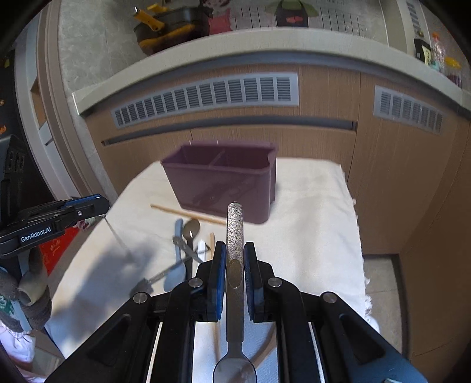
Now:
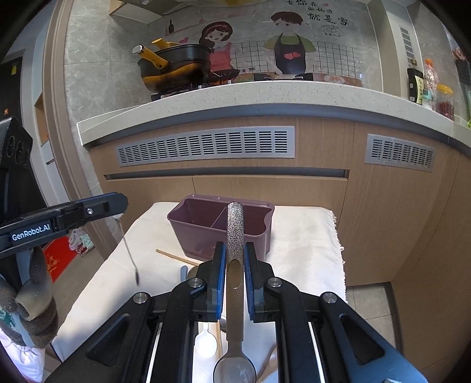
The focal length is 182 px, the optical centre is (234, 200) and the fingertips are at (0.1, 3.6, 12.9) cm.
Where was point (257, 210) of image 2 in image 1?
[259, 151]
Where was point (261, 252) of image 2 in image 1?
[265, 199]
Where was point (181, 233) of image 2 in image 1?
[178, 185]
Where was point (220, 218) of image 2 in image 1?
[219, 158]
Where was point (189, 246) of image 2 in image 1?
[186, 198]
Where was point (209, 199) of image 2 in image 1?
[207, 144]
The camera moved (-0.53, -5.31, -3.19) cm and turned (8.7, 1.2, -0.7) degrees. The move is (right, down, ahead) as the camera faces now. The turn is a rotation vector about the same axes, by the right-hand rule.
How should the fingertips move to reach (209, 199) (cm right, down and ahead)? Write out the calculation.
In image 1: (207, 144)
Lens distortion: too large to triangulate
Depth ≈ 36.3 cm
Right of the camera = (x − centre x) × depth / focal length = (209 − 234) × 36.3 / 182 = -5.0 cm
Down from the camera = (y − centre y) × depth / focal length = (199 − 200) × 36.3 / 182 = -0.2 cm
Offset = (right, down, depth) − fingertips = (-5.0, -0.2, 36.3) − (0.1, 3.6, 12.9) = (-5.1, -3.8, 23.4) cm
If I closed now, would that point be between the fingertips? no
